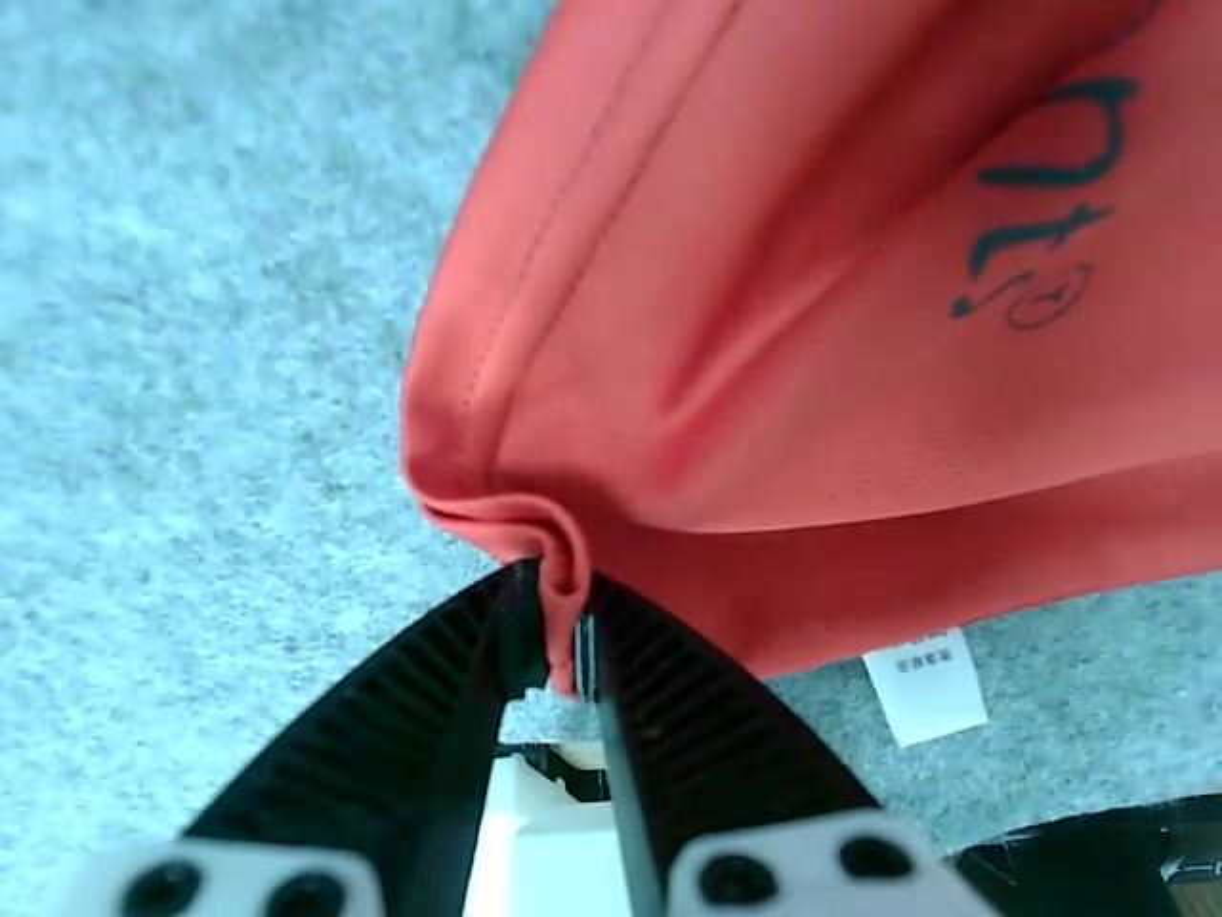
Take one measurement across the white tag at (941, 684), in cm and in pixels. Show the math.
Actual size ≈ 2.0 cm
Endpoints: (881, 701), (977, 674)
Apparent size = √((977 − 881)² + (701 − 674)²) = 100 px
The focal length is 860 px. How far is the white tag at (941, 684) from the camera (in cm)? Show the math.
Distance from the camera = focal length × actual size / apparent size = 860 × 2.0 / 100 = 17.2 cm
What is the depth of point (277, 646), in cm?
16.5
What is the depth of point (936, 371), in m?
0.121
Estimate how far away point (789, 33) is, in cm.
9.2
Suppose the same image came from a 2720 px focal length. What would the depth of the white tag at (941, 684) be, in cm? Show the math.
Distance from the camera = focal length × actual size / apparent size = 2720 × 2.0 / 100 = 54.4 cm
